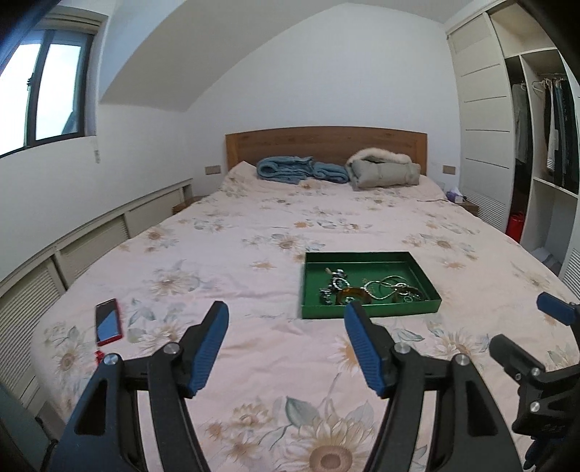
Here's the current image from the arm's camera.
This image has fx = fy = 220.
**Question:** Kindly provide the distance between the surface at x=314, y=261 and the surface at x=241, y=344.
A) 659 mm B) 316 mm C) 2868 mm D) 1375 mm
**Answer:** B) 316 mm

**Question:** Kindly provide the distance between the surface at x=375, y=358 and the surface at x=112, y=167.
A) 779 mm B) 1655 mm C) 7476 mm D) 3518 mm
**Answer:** B) 1655 mm

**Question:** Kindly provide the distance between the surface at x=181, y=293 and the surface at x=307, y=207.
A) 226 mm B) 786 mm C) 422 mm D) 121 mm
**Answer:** B) 786 mm

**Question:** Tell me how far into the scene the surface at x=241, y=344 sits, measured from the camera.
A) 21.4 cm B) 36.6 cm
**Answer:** B) 36.6 cm

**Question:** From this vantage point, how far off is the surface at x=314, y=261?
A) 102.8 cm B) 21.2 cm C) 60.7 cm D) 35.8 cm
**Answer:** C) 60.7 cm

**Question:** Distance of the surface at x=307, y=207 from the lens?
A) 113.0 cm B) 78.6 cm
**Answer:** A) 113.0 cm

